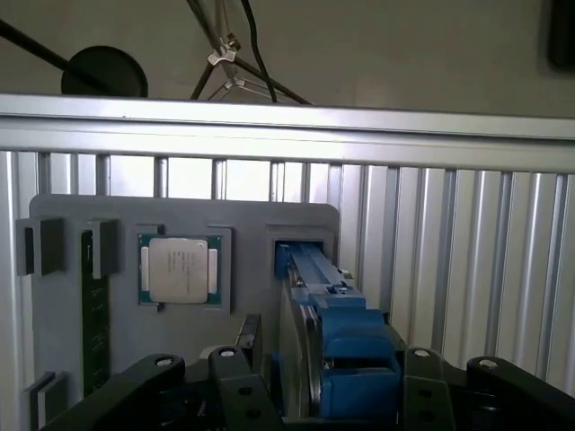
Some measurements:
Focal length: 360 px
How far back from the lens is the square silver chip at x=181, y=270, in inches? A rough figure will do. 9 inches
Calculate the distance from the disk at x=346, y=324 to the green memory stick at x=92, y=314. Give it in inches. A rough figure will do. 7 inches
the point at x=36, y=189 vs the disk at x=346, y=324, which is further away the point at x=36, y=189
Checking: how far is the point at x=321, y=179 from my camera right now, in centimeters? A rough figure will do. 25 centimeters
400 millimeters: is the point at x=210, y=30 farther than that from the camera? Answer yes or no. yes
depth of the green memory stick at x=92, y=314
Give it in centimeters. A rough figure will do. 22 centimeters
